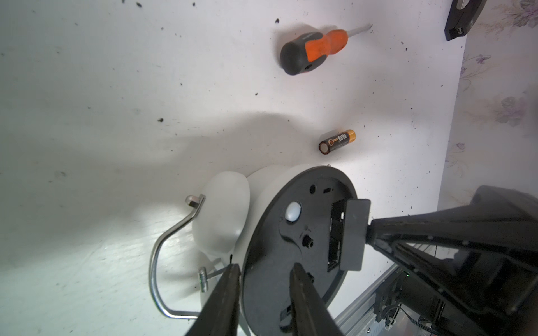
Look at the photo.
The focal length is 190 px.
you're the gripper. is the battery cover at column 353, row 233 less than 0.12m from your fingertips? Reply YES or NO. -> YES.
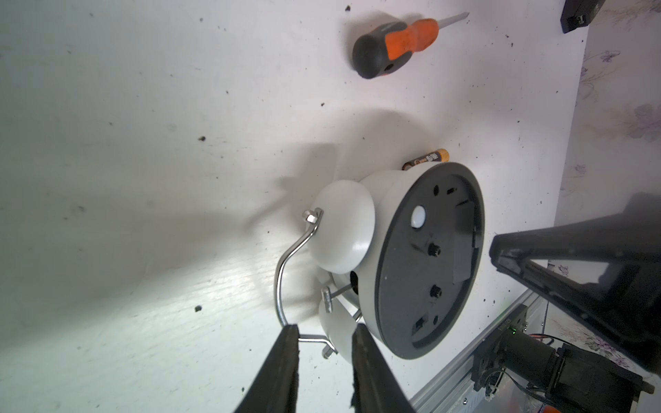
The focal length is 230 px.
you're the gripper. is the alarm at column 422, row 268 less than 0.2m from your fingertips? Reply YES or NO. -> YES.
